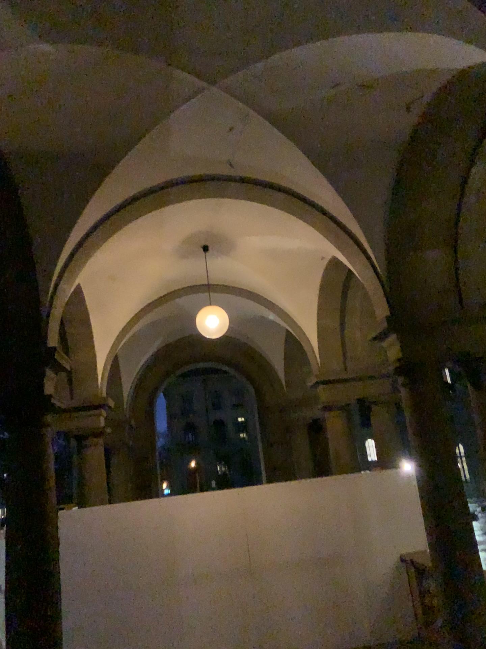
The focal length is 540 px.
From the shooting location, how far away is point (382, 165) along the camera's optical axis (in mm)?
4848

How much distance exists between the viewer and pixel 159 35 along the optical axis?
137 inches

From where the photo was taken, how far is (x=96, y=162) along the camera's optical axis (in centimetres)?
460

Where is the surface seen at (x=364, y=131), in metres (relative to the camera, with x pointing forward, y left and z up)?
(4.52, -1.03, 1.55)

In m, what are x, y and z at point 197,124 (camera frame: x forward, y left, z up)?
(4.52, 0.37, 1.62)

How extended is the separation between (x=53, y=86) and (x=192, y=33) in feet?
3.28

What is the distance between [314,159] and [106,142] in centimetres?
187

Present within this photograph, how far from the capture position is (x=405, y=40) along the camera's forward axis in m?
3.46

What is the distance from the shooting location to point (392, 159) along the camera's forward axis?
187 inches

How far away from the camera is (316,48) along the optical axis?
12.2 ft

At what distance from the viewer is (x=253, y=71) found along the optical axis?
3.97 m

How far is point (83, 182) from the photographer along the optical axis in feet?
15.4

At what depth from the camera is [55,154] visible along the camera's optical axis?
4.28 metres

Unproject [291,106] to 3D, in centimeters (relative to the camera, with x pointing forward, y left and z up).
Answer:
(432, -39, 169)
